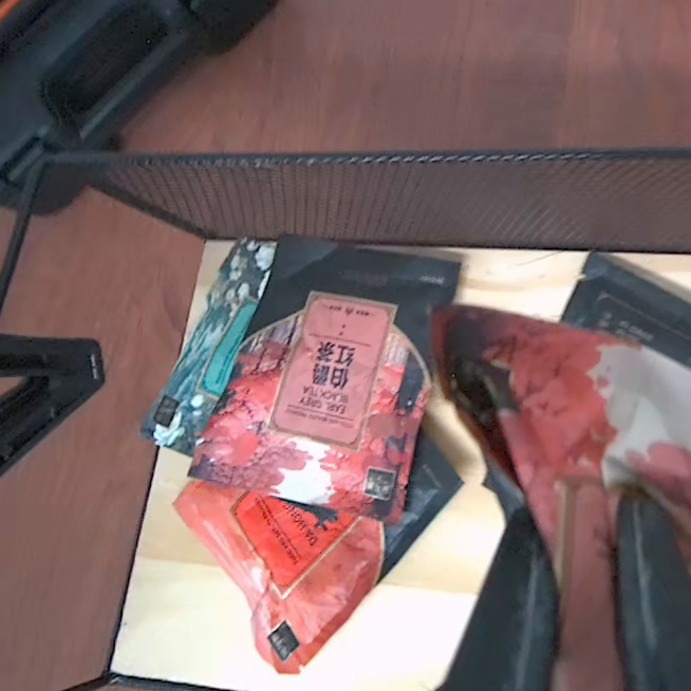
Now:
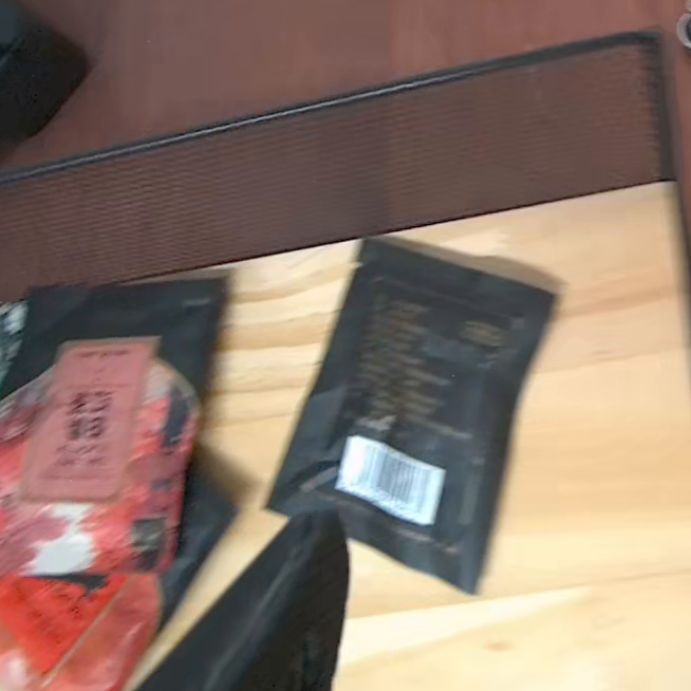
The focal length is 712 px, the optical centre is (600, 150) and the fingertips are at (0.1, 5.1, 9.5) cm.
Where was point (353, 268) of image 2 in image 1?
[579, 279]
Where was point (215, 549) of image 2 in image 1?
[439, 513]
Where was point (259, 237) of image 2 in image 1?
[492, 231]
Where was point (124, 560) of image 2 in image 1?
[358, 503]
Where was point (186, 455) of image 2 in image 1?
[418, 421]
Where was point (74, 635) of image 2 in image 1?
[309, 559]
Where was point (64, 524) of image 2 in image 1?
[307, 458]
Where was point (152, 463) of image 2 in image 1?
[388, 421]
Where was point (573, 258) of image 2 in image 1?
out of view
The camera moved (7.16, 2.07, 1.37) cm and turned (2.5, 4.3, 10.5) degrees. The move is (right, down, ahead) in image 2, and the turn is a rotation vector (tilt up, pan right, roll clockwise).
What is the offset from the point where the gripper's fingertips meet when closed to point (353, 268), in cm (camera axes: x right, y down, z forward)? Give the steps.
Match in image 1: (579, 279)
Lens distortion: small
Without the rotation = (579, 279) rotated by (-2.5, -4.3, -10.5) degrees = (552, 318)
Shift in x = 552 − 353 = 199 px
Pixels from centre = 552 − 600 = -48 px
Depth = (focal length × move right − pixels from centre × move ahead) / shift = (712 × 7.16 − (-48) × 1.37) / 199 = (5097.92 − (-65.76)) / 199 = 5163.68 / 199 = 25.9 cm
Right of the camera ≈ -9.0 cm
Down from the camera ≈ 4.0 cm
Offset = (right, down, depth) − fingertips = (-9.0, 4.0, 25.9) − (0.1, 5.1, 9.5) = (-9.1, -1.1, 16.4) cm
Between the fingers? no
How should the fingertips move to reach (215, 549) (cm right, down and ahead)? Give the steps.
Match in image 1: (439, 513)
Lens distortion: small
Without the rotation = (439, 513) rotated by (-2.5, -4.3, -10.5) degrees = (453, 589)
Shift in x = 453 − 215 = 238 px
Pixels from centre = 453 − 600 = -147 px
Depth = (focal length × move right − pixels from centre × move ahead) / shift = (712 × 7.16 − (-147) × 1.37) / 238 = (5097.92 − (-201.39)) / 238 = 5299.31 / 238 = 22.3 cm
Right of the camera ≈ -12.1 cm
Down from the camera ≈ 11.7 cm
Offset = (right, down, depth) − fingertips = (-12.1, 11.7, 22.3) − (0.1, 5.1, 9.5) = (-12.2, 6.6, 12.8) cm
Between the fingers? no
